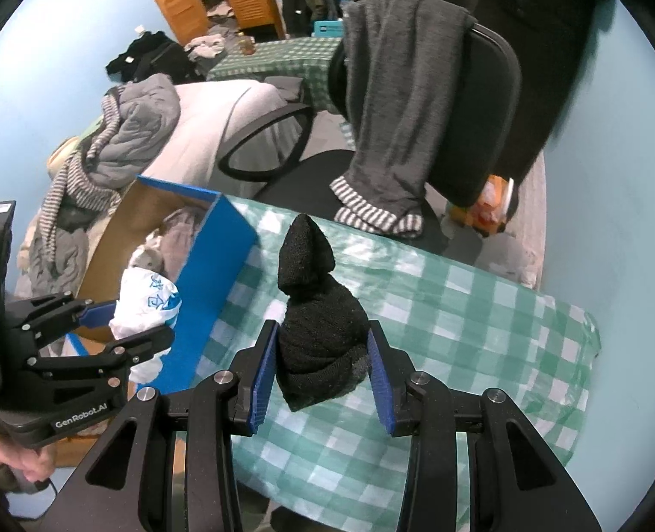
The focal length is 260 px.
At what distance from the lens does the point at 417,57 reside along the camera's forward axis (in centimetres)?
34.7

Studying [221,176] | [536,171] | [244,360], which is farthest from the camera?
[221,176]

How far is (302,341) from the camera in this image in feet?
0.332

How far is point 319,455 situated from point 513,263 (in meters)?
0.652

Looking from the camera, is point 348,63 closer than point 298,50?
Yes

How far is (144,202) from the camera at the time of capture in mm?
379

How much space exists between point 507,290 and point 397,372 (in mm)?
299

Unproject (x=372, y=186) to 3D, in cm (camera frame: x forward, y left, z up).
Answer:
(61.9, -11.1, 19.4)

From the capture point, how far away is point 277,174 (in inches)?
28.14

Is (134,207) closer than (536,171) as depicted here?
Yes

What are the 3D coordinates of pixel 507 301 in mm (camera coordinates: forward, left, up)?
(286, -237, -48)

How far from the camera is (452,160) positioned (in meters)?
0.432

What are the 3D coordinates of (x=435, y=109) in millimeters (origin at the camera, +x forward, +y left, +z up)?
(394, -199, 285)

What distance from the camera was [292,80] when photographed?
1243 mm

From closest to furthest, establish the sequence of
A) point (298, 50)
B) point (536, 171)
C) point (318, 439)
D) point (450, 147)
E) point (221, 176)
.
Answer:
point (318, 439) → point (450, 147) → point (536, 171) → point (221, 176) → point (298, 50)

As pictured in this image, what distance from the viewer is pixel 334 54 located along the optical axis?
1.517 ft

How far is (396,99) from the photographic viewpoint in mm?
440

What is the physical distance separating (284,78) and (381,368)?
64.87 inches

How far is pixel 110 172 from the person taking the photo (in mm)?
813

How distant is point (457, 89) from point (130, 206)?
0.605m

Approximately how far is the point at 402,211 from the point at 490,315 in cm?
33.6

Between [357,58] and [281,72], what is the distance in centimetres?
114.2

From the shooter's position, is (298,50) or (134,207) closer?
(134,207)
